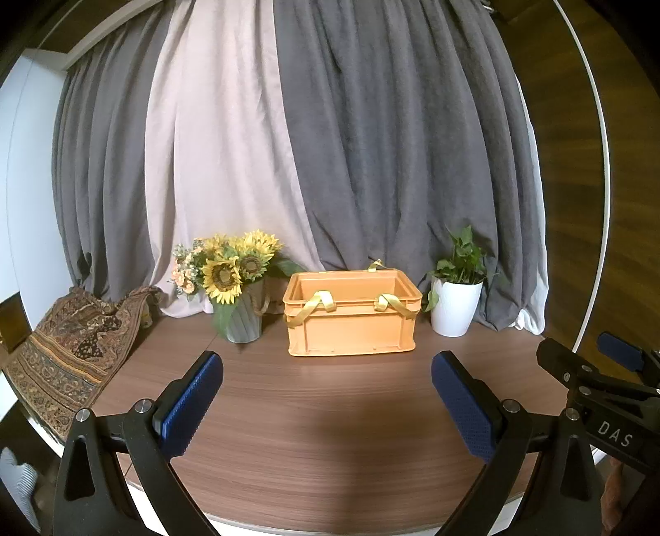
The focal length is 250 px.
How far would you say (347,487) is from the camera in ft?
0.835

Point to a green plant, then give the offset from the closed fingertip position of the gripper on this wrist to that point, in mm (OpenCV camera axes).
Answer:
[456,301], offset (309, 14, 418)

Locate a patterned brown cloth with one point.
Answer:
(70,351)

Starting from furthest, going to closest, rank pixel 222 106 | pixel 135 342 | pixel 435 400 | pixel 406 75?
pixel 135 342
pixel 222 106
pixel 406 75
pixel 435 400

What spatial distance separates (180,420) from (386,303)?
0.460 metres

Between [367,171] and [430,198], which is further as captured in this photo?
[430,198]

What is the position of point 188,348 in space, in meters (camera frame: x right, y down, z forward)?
(-0.362, 0.178, 0.581)

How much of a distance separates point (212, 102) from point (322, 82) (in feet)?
0.971

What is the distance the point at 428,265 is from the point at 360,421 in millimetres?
486

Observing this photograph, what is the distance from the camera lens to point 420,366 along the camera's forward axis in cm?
50.3

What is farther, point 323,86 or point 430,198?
point 430,198

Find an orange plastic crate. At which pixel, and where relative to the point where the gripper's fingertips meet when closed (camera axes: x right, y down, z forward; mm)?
(351, 326), offset (52, 61, 398)

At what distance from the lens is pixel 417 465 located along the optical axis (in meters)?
0.278

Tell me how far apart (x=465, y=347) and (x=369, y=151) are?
1.785 ft

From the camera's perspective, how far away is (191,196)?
0.598 meters

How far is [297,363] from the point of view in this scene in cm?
53.7

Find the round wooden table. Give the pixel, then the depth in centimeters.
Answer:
[322,417], 39.0 centimeters

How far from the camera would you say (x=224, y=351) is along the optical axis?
22.63 inches

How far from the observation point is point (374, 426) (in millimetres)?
363

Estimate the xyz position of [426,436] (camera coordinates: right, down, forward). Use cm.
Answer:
(15.9, 24.9, 32.7)

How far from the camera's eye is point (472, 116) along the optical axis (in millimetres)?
461
